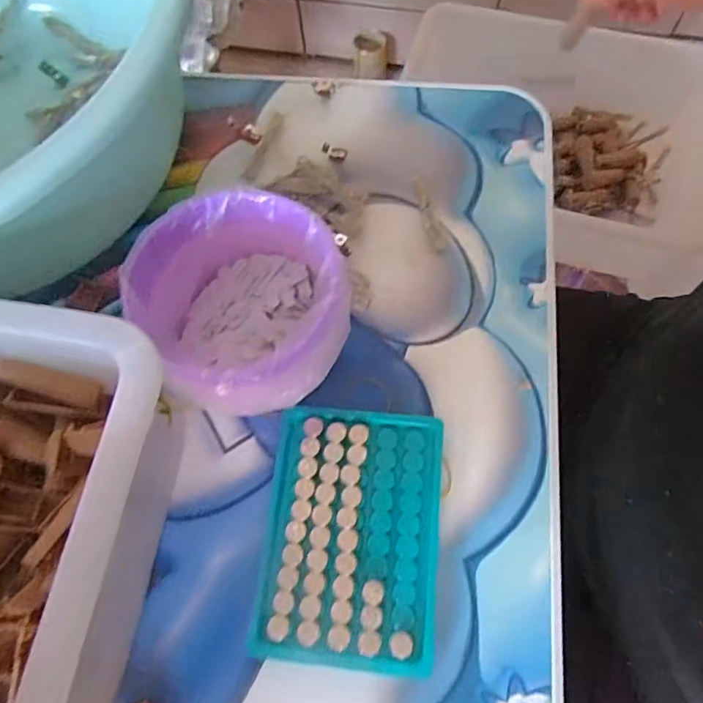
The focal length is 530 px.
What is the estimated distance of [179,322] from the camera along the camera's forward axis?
324mm

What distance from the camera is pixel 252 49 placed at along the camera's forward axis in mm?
1134

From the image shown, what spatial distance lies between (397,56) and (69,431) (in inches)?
43.73

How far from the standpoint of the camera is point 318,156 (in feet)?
1.29

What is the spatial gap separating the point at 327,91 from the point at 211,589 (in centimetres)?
36.3

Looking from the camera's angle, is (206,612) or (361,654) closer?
(361,654)

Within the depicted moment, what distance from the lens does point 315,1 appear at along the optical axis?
103.6cm

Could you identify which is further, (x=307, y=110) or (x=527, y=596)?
(x=307, y=110)

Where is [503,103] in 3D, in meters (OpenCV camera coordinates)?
(0.119, -0.193, 0.411)

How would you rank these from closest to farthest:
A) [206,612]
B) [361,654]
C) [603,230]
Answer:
[361,654]
[206,612]
[603,230]

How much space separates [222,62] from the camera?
1143mm

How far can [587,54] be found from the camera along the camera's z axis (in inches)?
26.91

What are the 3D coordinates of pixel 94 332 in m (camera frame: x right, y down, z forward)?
(-0.113, -0.009, 0.234)

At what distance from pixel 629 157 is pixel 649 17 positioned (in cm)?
19.5

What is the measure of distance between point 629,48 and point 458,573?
700mm

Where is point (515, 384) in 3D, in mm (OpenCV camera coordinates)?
(102, 20, 327)

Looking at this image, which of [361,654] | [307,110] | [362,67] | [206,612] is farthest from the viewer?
[362,67]

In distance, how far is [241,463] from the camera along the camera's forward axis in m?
0.32

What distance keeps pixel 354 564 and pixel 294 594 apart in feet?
0.12

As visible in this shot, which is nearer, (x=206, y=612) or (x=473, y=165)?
(x=206, y=612)

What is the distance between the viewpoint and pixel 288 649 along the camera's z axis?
0.27 meters

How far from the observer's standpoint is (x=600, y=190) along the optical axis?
64.8cm

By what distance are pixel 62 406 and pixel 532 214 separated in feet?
1.04
